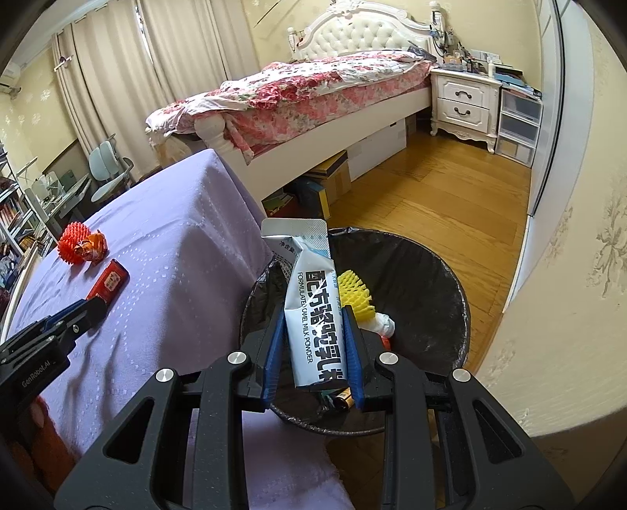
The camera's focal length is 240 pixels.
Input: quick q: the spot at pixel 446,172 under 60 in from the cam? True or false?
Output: True.
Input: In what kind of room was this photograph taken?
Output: The photograph was taken in a bedroom.
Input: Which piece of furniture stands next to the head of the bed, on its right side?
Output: A white nightstand
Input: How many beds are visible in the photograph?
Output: There is one bed visible.
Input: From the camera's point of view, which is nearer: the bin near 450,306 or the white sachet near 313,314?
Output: Pretty sure it's the white sachet.
